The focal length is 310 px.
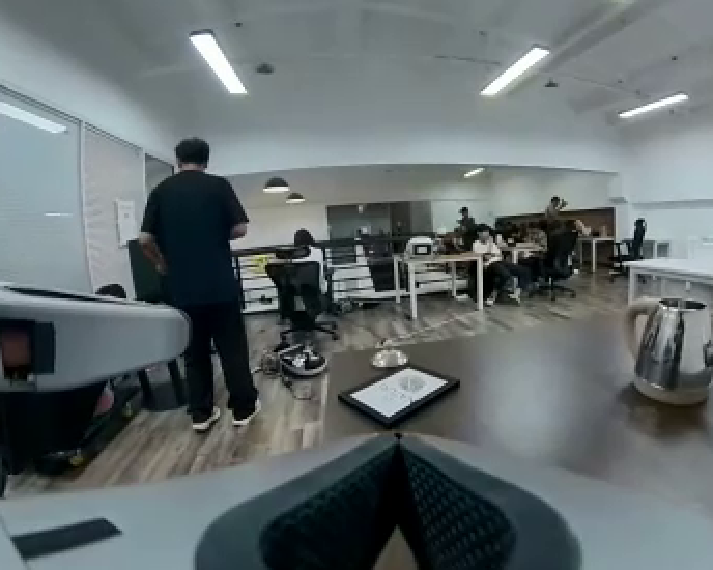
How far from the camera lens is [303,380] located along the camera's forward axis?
2441mm

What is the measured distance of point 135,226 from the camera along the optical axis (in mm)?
3182

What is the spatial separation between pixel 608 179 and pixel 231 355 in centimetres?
726.8

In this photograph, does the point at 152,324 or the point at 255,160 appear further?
the point at 255,160

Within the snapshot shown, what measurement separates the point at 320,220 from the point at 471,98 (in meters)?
3.467

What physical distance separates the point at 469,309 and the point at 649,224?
4219 millimetres

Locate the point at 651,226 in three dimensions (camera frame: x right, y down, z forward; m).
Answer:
(5.392, -1.102, 4.223)

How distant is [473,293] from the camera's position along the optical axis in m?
4.360

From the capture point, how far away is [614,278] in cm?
464.3

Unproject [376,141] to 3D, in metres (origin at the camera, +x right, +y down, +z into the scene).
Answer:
(0.258, -2.149, 4.464)

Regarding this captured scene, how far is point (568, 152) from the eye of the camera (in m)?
4.650

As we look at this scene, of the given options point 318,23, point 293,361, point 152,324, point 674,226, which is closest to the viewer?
point 152,324

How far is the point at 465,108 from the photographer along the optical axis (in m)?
4.434

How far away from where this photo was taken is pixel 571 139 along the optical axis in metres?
4.604

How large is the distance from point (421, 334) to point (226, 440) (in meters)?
2.086

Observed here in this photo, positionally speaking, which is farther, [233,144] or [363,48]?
[233,144]

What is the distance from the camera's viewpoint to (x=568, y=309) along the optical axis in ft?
10.907

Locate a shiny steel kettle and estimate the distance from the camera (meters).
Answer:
(672, 349), 0.372 meters
